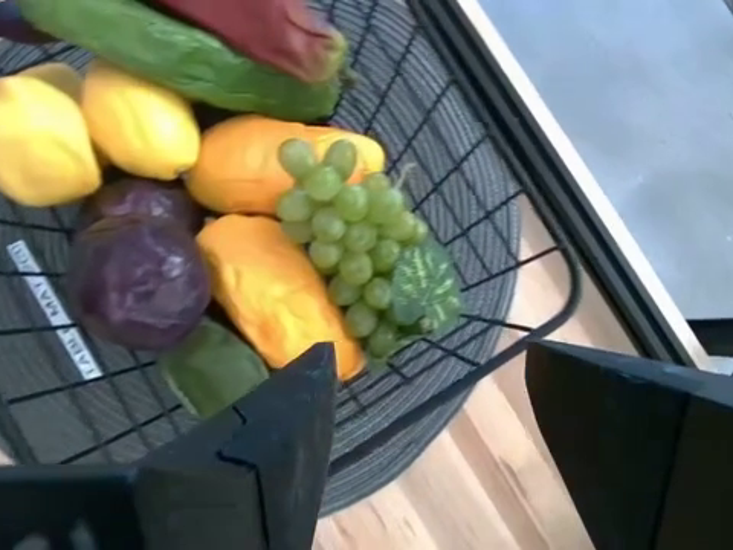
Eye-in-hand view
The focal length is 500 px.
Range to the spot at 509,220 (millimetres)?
approximately 339 millimetres
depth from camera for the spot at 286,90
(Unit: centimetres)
approximately 28.4 centimetres
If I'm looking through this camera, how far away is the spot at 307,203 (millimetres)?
approximately 244 millimetres
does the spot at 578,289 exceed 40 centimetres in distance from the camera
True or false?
false
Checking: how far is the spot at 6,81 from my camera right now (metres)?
approximately 0.223 metres
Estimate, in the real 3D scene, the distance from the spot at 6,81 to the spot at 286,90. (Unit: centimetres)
approximately 12.9 centimetres
